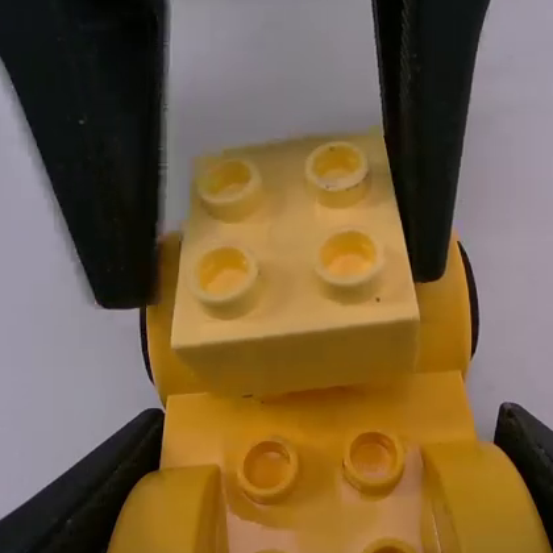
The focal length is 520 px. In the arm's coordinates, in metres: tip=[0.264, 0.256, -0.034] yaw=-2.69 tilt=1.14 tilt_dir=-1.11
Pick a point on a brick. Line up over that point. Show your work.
Brick: pixel (294, 256)
Going straight down, the gripper lands at: (331, 436)
Error right in the image ~ -0.005 m
Error up in the image ~ 0.012 m
Image right, in the arm's axes = (cos(yaw), sin(yaw)) = (cos(-2.69), sin(-2.69)) = (-0.900, -0.436)
Image up, in the arm's axes = (-sin(yaw), cos(yaw)) = (0.436, -0.900)
Move = error right * image right + error up * image up = -0.005 * (-0.900, -0.436) + 0.012 * (0.436, -0.900) = (0.010, -0.009) m
New position = tip + move = (0.264, 0.256) + (0.010, -0.009) = (0.274, 0.247) m
Distance to move = sqrt(0.010**2 + (-0.009)**2) = 0.013 m
Lined up already (within 0.02 m)? 0.013 < 0.02, so yes
